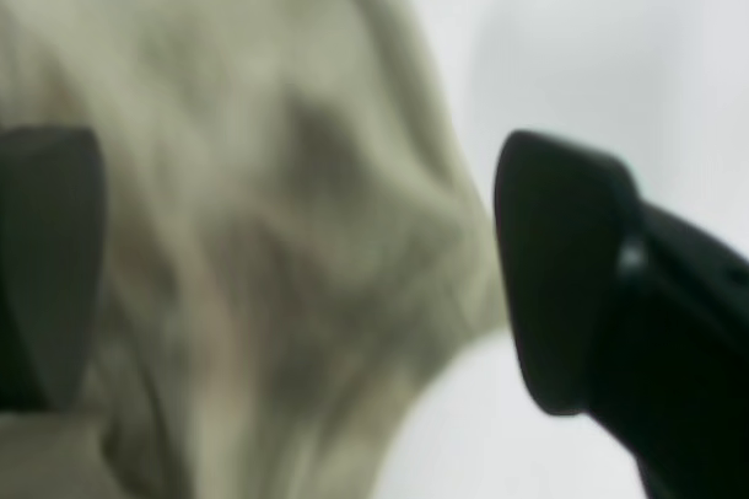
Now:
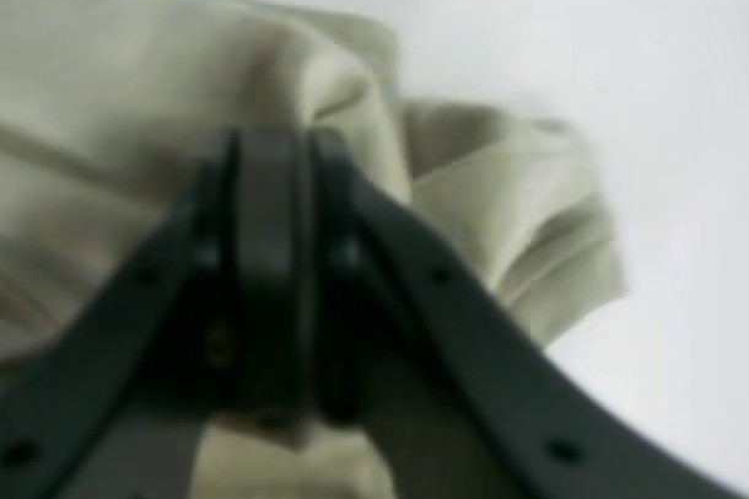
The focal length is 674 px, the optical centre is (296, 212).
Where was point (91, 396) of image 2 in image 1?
on the gripper
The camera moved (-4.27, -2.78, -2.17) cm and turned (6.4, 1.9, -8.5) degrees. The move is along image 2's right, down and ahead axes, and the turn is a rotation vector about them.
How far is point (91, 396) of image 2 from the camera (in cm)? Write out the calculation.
In image 1: it moves with the camera, so can't triangulate
Depth by eye ≈ 6.5 cm
